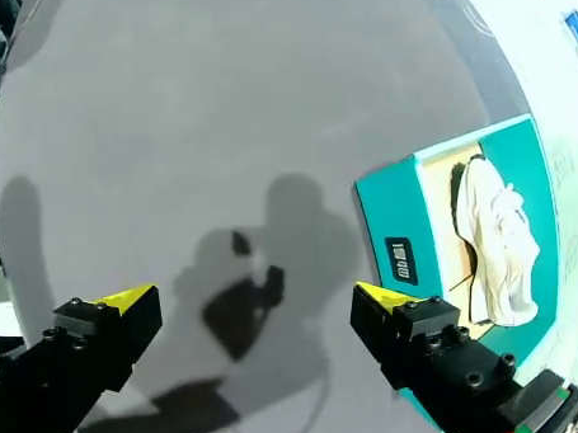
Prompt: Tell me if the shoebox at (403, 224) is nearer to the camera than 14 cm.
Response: no

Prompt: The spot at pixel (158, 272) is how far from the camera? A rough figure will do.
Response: 32 cm

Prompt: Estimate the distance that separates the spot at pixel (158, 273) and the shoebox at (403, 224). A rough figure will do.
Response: 30 cm

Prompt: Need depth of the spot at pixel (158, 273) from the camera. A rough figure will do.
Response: 32 cm

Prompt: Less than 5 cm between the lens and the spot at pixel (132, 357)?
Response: no

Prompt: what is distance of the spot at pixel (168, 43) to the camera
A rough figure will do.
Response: 33 cm

